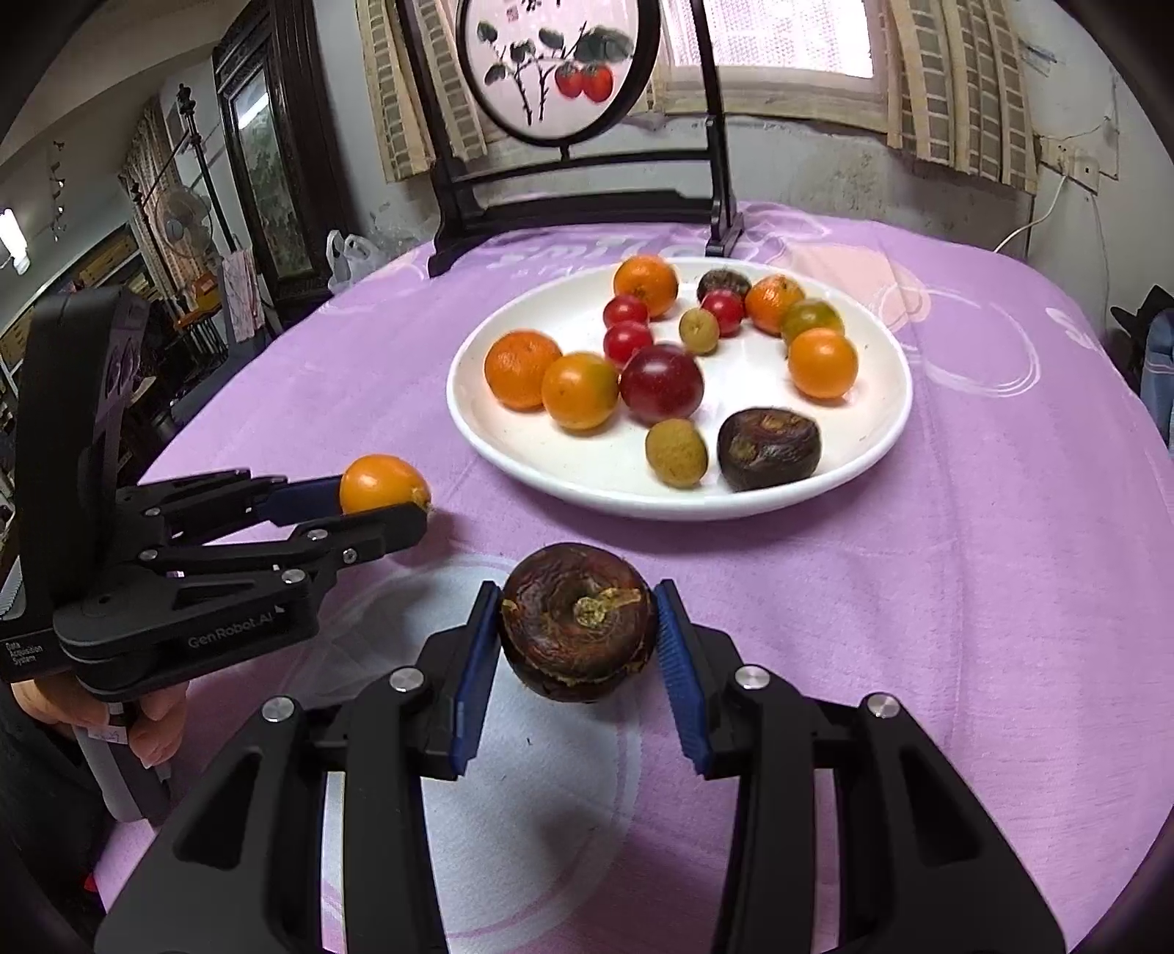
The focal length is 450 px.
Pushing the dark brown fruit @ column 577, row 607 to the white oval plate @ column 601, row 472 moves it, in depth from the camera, farther
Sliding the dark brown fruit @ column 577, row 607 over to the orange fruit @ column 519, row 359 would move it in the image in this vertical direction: up.
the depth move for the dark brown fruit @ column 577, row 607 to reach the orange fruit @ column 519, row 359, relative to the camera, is farther
